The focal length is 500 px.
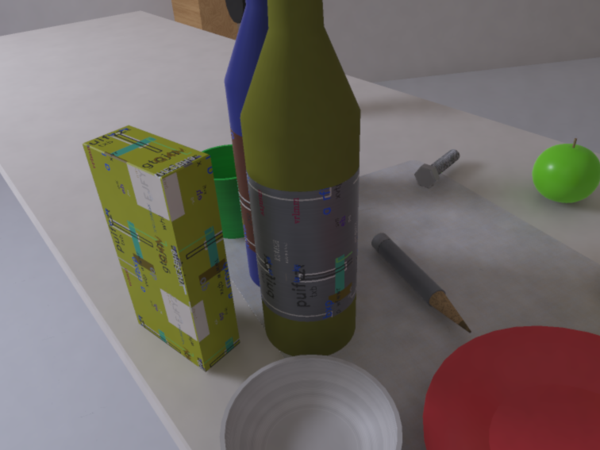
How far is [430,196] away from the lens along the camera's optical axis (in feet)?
1.904

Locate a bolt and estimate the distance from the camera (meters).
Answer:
(432, 171), 0.581 meters

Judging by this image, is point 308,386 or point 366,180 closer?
point 308,386

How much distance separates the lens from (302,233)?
32.3 cm

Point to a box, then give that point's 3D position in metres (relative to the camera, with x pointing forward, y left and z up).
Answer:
(167, 240), at (0.319, 0.085, -0.010)

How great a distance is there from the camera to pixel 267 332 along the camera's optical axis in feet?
1.323

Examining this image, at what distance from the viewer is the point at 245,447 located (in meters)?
0.317

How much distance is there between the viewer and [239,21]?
0.699 m

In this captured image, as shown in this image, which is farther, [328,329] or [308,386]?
[328,329]

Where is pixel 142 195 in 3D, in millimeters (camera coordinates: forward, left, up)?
(313, 99, 18)

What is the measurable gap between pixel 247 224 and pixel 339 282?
0.367 feet

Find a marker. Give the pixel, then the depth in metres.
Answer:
[417,278], 0.438 metres

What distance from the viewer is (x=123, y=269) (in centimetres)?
39.3

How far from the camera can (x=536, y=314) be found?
16.45 inches

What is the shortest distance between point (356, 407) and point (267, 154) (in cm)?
18.0

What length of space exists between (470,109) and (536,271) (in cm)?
233.6

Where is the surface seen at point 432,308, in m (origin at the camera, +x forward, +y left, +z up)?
(0.429, -0.114, -0.071)

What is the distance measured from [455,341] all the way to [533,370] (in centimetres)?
5.8

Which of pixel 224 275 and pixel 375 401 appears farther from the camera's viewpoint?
pixel 224 275

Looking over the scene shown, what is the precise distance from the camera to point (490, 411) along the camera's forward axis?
33.8cm
